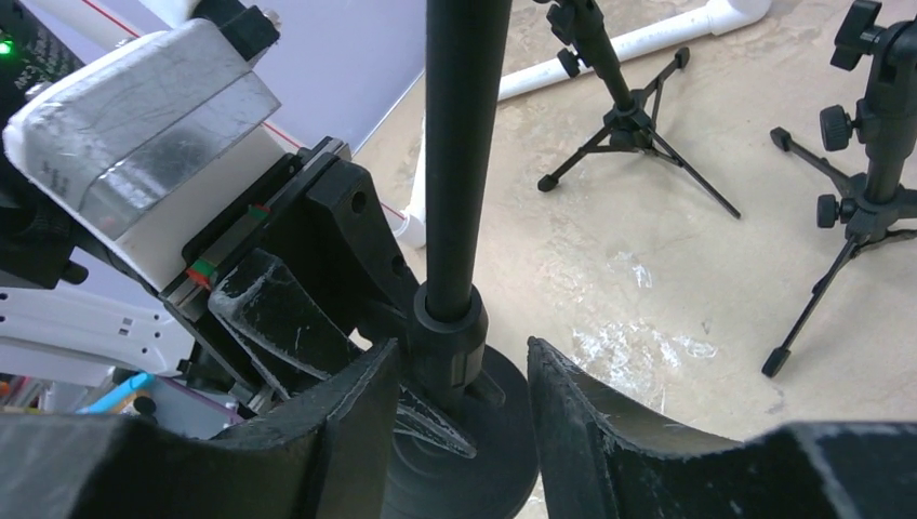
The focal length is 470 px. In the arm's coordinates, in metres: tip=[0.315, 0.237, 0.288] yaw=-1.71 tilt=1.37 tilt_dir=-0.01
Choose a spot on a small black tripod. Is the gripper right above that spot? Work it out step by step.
Small black tripod: pixel (877, 202)
Where the gripper would land: (461, 348)
Error right in the picture ~ 0.161 m
Error up in the picture ~ 0.113 m
Picture right, in the arm's axes = (cos(yaw), sin(yaw)) = (cos(-1.71), sin(-1.71)) = (-0.139, -0.990)
Picture up, in the arm's axes = (-sin(yaw), cos(yaw)) = (0.990, -0.139)
Move = error right * picture right + error up * picture up = 0.161 * (-0.139, -0.990) + 0.113 * (0.990, -0.139) = (0.089, -0.175) m
Goal = tip + move = (0.315, 0.237) + (0.089, -0.175) = (0.404, 0.062) m
Length of the move = sqrt(0.089**2 + (-0.175)**2) = 0.196 m
Lined up (within 0.02 m)? 0.196 >= 0.02, so no
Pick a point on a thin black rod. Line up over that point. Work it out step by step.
Thin black rod: pixel (466, 24)
Where the gripper would land: (461, 348)
Error right in the picture ~ 0.057 m
Error up in the picture ~ 0.010 m
Picture right, in the arm's axes = (cos(yaw), sin(yaw)) = (cos(-1.71), sin(-1.71)) = (-0.139, -0.990)
Picture up, in the arm's axes = (-sin(yaw), cos(yaw)) = (0.990, -0.139)
Move = error right * picture right + error up * picture up = 0.057 * (-0.139, -0.990) + 0.010 * (0.990, -0.139) = (0.002, -0.058) m
Goal = tip + move = (0.315, 0.237) + (0.002, -0.058) = (0.317, 0.179) m
Length of the move = sqrt(0.002**2 + (-0.058)**2) = 0.058 m
Lined up to begin with (within 0.02 m)? 0.058 >= 0.02, so no
